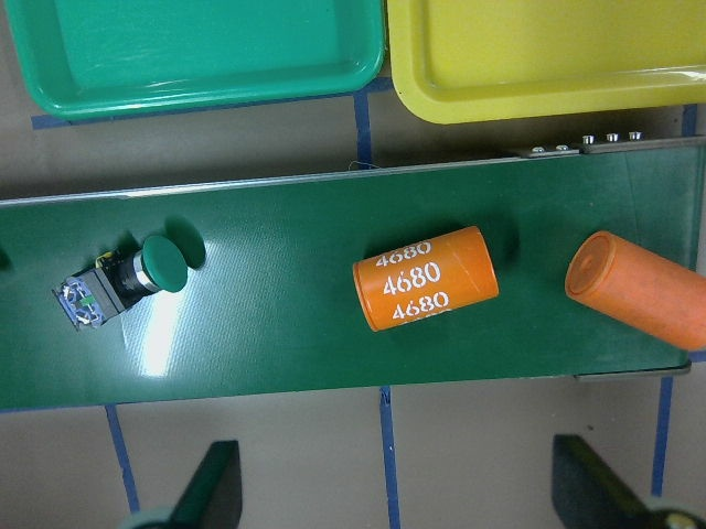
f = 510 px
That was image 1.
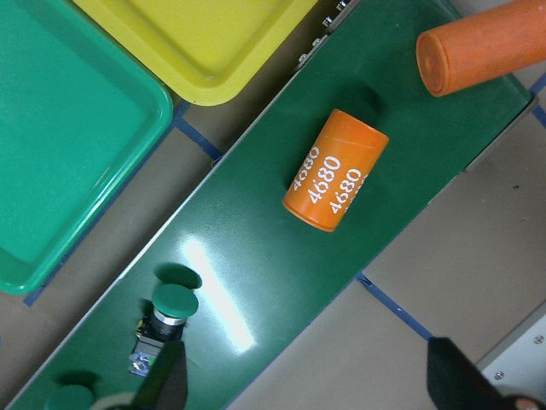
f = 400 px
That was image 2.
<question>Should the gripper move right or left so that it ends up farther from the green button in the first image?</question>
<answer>right</answer>
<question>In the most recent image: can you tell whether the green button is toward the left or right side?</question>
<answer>left</answer>
